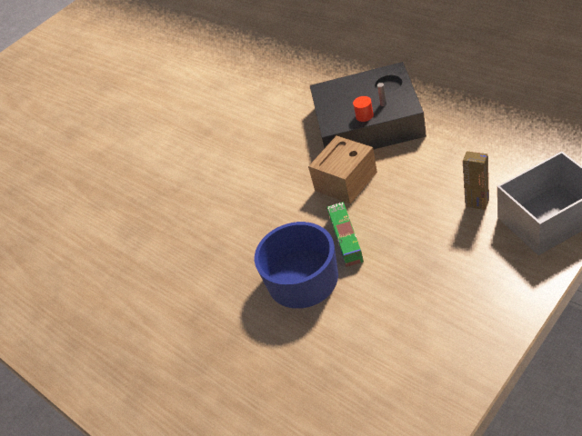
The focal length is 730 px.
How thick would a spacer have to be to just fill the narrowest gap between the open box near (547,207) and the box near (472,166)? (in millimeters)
17

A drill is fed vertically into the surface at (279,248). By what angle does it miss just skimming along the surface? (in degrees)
4

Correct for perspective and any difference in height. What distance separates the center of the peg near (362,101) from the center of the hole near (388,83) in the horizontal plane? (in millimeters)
71

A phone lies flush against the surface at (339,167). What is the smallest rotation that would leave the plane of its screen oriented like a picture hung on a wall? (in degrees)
90

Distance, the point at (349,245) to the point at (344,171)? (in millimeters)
104

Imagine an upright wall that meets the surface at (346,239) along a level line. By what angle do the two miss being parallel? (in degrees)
90

